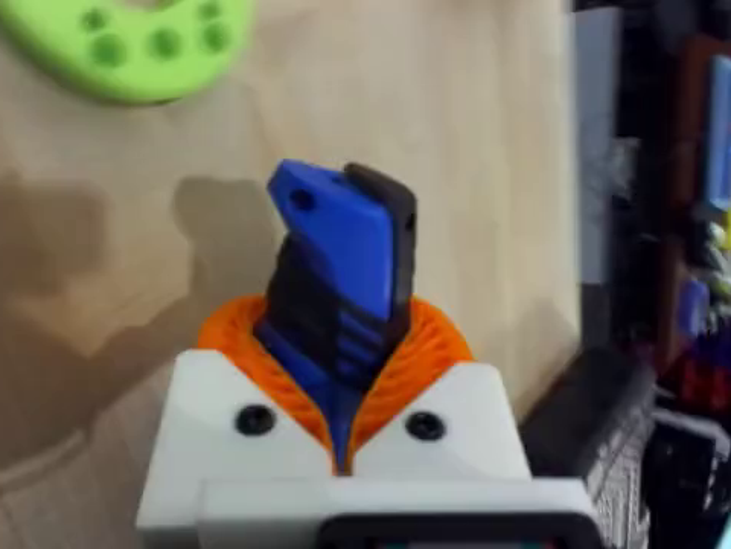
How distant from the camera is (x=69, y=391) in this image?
17.5cm

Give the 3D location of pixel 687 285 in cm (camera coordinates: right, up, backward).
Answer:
(69.0, -2.4, -124.9)

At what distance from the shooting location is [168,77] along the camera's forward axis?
0.163 meters

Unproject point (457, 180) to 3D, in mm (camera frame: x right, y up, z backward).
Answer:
(54, 55, -332)

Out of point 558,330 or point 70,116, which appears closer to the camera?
point 70,116

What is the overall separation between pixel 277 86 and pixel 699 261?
1.212m

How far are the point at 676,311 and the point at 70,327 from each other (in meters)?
1.306

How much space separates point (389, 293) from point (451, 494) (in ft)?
0.212

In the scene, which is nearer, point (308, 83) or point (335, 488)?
point (335, 488)

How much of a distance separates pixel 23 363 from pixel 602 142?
1336 mm

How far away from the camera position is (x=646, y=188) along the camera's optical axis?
126.6cm

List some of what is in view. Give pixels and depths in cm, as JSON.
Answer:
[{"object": "blue screwdriver", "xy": [338, 266], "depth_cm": 15.9}]

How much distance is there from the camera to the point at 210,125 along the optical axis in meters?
0.200

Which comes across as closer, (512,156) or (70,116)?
(70,116)

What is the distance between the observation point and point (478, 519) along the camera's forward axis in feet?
0.356

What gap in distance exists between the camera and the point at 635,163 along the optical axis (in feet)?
4.177

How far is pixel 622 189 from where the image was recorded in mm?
1294

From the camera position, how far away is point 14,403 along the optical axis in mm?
163
